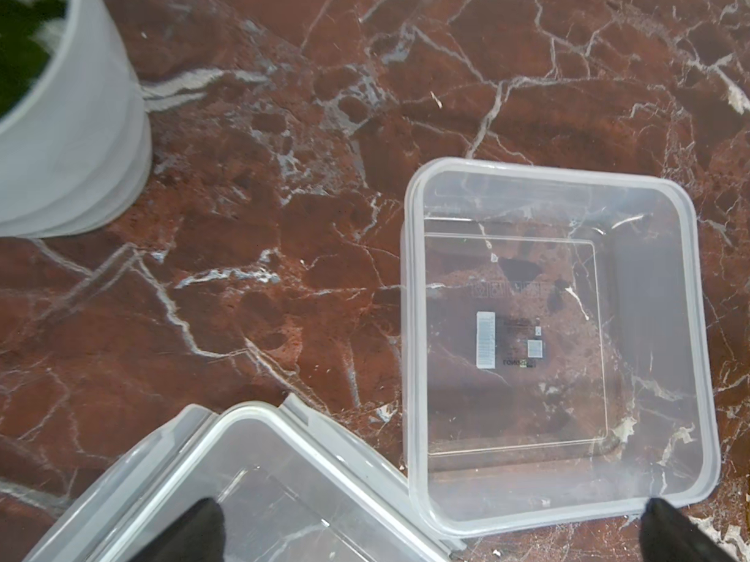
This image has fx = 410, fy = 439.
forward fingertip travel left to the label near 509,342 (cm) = 17
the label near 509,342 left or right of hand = right
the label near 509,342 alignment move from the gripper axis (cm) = 5 right, 7 down
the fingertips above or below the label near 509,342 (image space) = below
